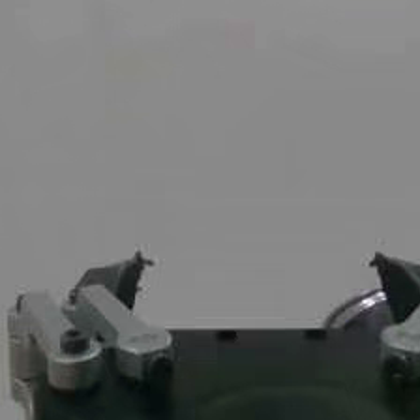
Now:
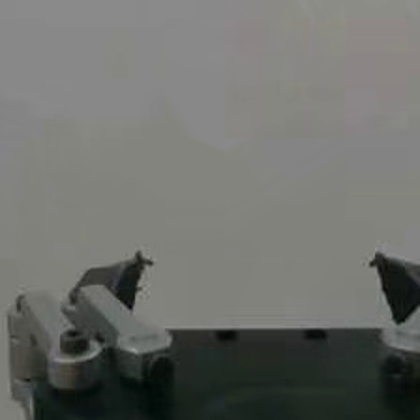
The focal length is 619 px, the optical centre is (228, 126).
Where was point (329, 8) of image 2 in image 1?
out of view
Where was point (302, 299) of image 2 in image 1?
[267, 243]
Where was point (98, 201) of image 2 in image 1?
[61, 150]
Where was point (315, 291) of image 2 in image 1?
[280, 236]
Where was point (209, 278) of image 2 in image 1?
[174, 225]
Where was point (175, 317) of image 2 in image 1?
hidden
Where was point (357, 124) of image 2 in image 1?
[321, 71]
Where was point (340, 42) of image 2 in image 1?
out of view
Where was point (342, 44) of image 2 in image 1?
out of view
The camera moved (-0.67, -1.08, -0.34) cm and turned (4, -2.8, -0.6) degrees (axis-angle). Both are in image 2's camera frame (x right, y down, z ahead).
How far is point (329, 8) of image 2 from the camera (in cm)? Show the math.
Same point in image 1: out of view, so can't triangulate
Depth: about 74.1 cm
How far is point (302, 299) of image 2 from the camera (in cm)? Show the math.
Same point in image 1: (267, 243)
Lens distortion: small
Corrected for the turn = (267, 243) rotated by (-4, 2.8, 0.6) degrees = (297, 290)
Shift in y = 290 - 299 = -9 px, too small to triangulate
Depth: about 71.6 cm
